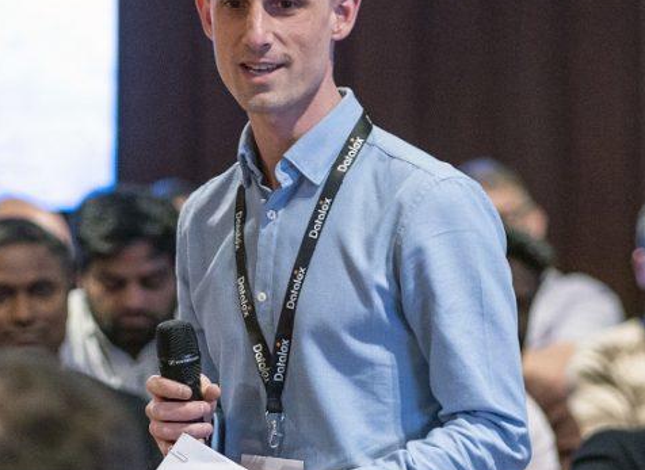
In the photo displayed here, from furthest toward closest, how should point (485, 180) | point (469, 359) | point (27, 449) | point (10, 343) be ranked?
1. point (485, 180)
2. point (10, 343)
3. point (469, 359)
4. point (27, 449)

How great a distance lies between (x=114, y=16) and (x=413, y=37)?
1.54 m

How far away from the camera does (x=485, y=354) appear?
3515mm

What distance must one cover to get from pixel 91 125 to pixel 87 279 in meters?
2.48

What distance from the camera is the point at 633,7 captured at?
457 inches

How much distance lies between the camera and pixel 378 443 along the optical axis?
353cm

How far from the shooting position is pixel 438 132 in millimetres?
11548

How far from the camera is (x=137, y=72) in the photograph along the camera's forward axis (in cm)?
1077

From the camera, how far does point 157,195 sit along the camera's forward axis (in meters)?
8.15

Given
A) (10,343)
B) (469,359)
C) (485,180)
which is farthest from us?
(485,180)

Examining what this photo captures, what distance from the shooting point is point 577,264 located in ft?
39.2

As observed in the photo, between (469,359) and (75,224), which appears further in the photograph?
(75,224)

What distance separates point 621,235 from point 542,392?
12.3 feet

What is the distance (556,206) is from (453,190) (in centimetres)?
838

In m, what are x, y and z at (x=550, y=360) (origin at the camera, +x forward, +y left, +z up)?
(8.62, -0.66, -0.36)

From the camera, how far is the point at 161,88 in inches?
427

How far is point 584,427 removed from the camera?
25.7 feet

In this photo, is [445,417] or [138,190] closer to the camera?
[445,417]

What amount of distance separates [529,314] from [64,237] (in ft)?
4.59

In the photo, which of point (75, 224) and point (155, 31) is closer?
point (75, 224)

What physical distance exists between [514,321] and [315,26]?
0.44m

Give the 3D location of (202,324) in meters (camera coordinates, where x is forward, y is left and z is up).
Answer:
(3.86, 0.16, -0.12)

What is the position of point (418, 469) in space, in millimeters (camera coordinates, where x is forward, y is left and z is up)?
(3394, -109, -267)
